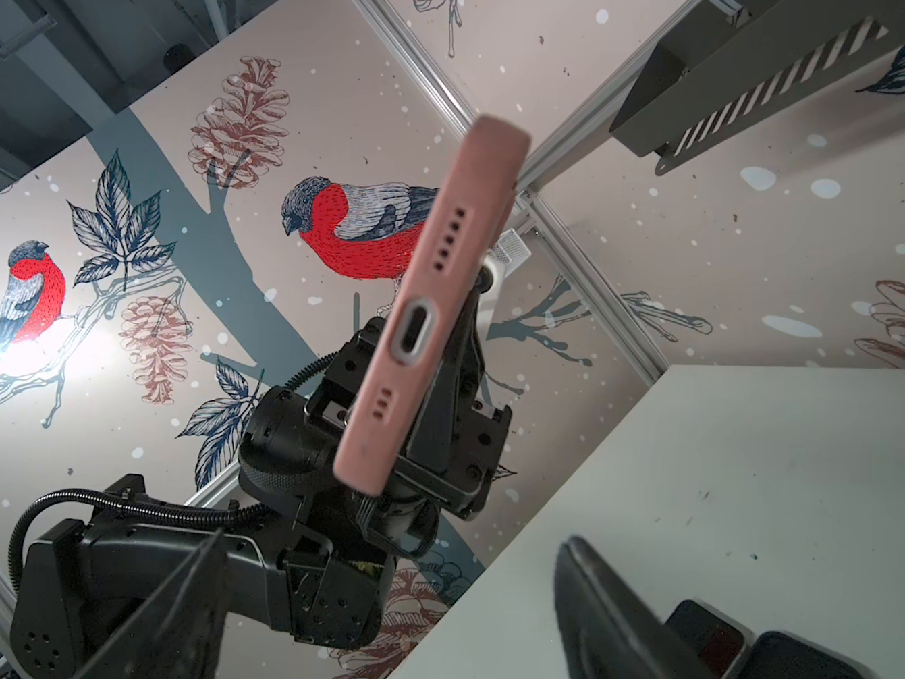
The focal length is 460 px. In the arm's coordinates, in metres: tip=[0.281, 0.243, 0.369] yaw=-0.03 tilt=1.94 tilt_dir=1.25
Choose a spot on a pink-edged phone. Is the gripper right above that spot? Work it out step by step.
Pink-edged phone: pixel (474, 200)
Spot straight below the gripper: below the image
Offset right in the image: about 0.051 m
Offset up in the image: about -0.019 m, after correcting for the viewing angle (in raw pixels, the point is above the landing spot)
Image right, in the arm's axes = (cos(yaw), sin(yaw)) = (cos(-0.03), sin(-0.03)) = (1.000, -0.030)
Image up, in the arm's axes = (-sin(yaw), cos(yaw)) = (0.030, 1.000)
Move = offset right * image right + offset up * image up = 0.051 * (1.000, -0.030) + (-0.019) * (0.030, 1.000) = (0.050, -0.021) m
New position = tip + move = (0.281, 0.243) + (0.050, -0.021) = (0.331, 0.222) m
Distance to move = sqrt(0.050^2 + (-0.021)^2) = 0.054 m
Lined up (within 0.02 m)? 0.054 >= 0.02, so no
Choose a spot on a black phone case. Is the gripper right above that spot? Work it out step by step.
Black phone case: pixel (789, 678)
Spot straight below the gripper: below the image
Offset right in the image: about 0.113 m
Offset up in the image: about 0.243 m
Image right, in the arm's axes = (cos(yaw), sin(yaw)) = (cos(-0.03), sin(-0.03)) = (1.000, -0.030)
Image up, in the arm's axes = (-sin(yaw), cos(yaw)) = (0.030, 1.000)
Move = offset right * image right + offset up * image up = 0.113 * (1.000, -0.030) + 0.243 * (0.030, 1.000) = (0.120, 0.240) m
New position = tip + move = (0.281, 0.243) + (0.120, 0.240) = (0.401, 0.483) m
Distance to move = sqrt(0.120^2 + 0.240^2) = 0.268 m
Lined up (within 0.02 m)? 0.268 >= 0.02, so no
